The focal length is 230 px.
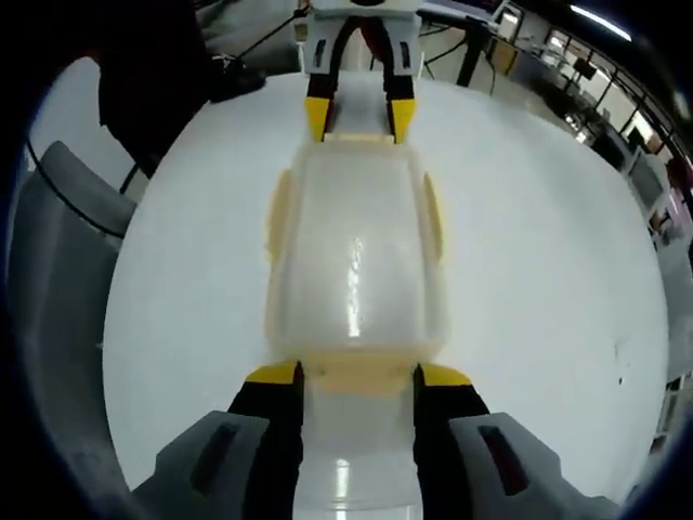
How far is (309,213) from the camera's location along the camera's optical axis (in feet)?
0.516

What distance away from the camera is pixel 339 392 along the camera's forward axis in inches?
4.64

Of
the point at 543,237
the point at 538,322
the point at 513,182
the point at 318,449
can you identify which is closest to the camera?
the point at 318,449

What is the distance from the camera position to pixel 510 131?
23.6 cm

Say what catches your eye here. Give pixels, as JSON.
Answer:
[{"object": "grey chair", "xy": [54, 238]}]

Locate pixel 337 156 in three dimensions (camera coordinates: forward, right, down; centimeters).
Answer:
(18.2, -1.5, -9.2)

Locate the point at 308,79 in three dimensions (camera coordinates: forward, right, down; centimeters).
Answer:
(26.2, -7.2, -28.2)

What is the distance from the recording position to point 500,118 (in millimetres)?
249

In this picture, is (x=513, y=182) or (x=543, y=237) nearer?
(x=543, y=237)

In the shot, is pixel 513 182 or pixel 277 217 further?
pixel 513 182

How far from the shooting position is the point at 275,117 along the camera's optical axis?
0.707ft

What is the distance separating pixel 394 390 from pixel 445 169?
0.606 ft

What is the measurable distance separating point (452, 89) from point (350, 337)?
1.301 feet

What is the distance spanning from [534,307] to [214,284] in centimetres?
24.1

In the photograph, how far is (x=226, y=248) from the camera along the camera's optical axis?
0.150m

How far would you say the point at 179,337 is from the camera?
0.123 m

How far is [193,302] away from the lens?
0.437 ft

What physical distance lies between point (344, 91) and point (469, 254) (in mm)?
258
